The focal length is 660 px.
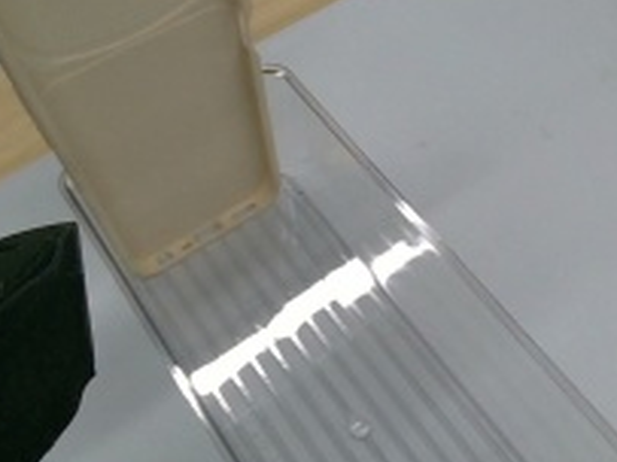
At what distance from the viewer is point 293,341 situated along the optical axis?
286mm

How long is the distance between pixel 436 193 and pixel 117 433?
0.594 feet

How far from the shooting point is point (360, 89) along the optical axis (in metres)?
0.357

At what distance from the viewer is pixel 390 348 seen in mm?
283

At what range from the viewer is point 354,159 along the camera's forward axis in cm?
33.5

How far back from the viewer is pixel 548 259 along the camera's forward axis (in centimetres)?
30.3

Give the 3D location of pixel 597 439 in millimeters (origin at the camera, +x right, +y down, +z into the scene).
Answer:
(119, 85, 262)

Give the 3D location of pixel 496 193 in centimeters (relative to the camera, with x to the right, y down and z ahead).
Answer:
(9.3, -1.9, 32.2)

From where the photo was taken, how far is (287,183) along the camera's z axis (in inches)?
12.89

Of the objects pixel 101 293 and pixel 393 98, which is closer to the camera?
pixel 101 293

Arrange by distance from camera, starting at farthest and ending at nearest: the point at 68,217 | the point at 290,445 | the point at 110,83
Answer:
the point at 68,217
the point at 290,445
the point at 110,83

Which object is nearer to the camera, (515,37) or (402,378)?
(402,378)

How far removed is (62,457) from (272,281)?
0.112 m

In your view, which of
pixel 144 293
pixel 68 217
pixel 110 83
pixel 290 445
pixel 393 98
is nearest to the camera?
pixel 110 83

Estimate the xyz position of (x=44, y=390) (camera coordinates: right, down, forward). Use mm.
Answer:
(-32, 19, 81)

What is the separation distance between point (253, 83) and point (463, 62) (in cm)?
15.6

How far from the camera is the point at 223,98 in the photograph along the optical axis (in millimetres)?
260

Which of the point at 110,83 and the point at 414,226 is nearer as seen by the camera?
the point at 110,83

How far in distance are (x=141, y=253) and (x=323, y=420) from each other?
0.106 metres

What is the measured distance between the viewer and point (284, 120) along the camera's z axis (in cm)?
34.8

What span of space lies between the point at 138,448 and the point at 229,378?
4.5 centimetres

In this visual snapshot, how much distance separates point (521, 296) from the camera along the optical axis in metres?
0.294

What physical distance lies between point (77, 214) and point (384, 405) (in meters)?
0.172
